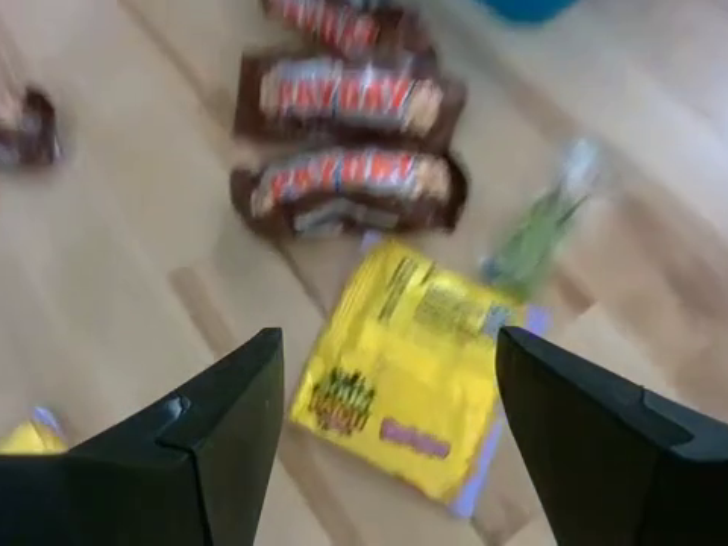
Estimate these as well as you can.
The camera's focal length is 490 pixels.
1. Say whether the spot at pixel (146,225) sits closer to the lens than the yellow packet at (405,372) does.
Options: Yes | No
No
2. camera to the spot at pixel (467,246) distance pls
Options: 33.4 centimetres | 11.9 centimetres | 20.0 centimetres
20.0 centimetres
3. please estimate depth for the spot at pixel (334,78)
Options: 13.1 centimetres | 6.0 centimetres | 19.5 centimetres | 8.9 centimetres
19.5 centimetres
